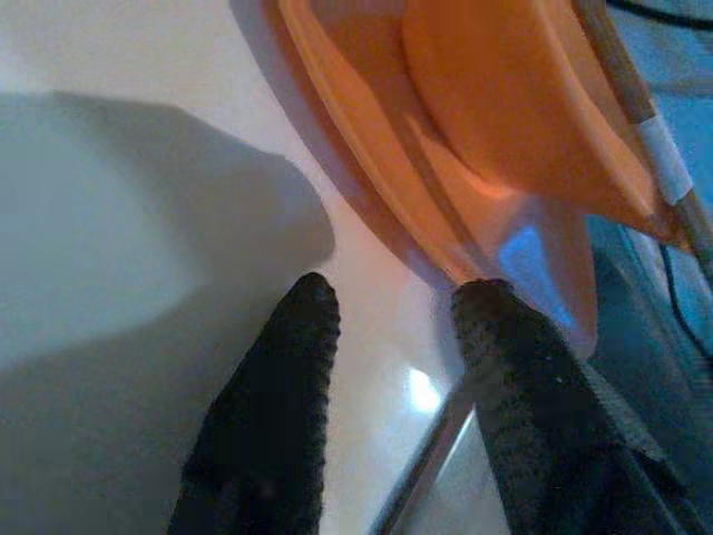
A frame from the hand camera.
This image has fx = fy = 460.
camera-to-spot at pixel <251, 139> distance:
10.7 cm
measured depth of the spot at pixel <292, 211>:
11.0 cm
camera range to the spot at pixel <142, 205>:
8.6 cm
the spot at pixel <153, 221> camera range:
8.7 cm
nearer to lens (the spot at pixel <675, 200> / the spot at pixel <144, 425>):
the spot at pixel <144, 425>
the spot at pixel <16, 215> camera distance:
7.3 cm
